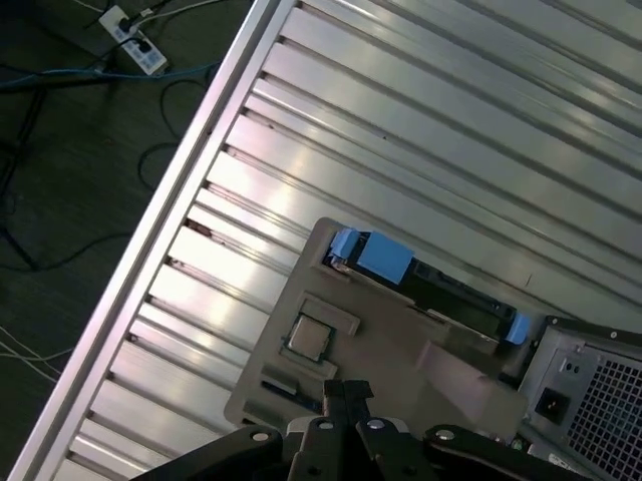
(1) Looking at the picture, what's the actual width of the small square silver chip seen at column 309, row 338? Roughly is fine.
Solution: around 0.03 m
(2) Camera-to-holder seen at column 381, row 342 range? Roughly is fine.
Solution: around 0.37 m
